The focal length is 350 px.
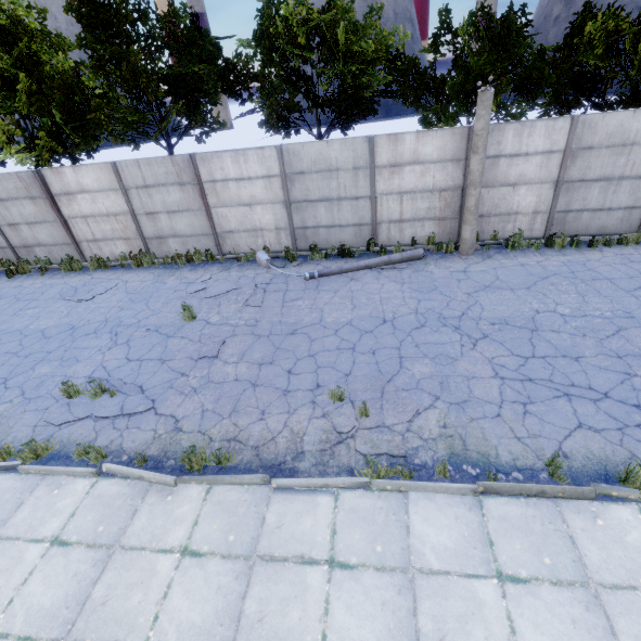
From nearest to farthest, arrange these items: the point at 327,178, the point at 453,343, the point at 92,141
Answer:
the point at 453,343, the point at 327,178, the point at 92,141

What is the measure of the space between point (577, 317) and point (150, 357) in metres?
10.3

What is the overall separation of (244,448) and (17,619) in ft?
10.6

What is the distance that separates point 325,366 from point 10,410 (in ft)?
22.3

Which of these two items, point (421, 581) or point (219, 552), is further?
point (219, 552)

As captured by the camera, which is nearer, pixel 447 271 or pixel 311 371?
pixel 311 371

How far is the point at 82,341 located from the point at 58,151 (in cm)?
1153

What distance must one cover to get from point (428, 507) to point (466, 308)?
5455mm

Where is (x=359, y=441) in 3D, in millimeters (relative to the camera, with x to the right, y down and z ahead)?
(660, 2024, 5813)

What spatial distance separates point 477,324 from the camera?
820cm

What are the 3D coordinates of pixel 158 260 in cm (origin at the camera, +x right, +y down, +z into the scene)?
(-625, -233, 1356)

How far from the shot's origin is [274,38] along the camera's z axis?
1343 cm

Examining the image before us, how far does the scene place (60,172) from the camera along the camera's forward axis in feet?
42.1

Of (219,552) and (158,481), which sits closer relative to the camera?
(219,552)

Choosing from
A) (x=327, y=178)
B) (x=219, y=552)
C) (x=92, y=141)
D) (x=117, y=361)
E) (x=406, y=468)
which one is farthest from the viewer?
(x=92, y=141)

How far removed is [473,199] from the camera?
10.4 meters

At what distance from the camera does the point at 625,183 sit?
34.9ft

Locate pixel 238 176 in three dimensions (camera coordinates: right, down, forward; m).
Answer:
(-2.85, -5.02, 12.05)

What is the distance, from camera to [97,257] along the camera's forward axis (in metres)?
14.5

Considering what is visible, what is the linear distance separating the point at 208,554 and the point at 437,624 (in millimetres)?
2904

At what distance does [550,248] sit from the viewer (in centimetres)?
1118

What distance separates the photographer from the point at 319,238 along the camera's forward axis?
12952 millimetres

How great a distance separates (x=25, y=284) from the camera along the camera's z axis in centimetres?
1357
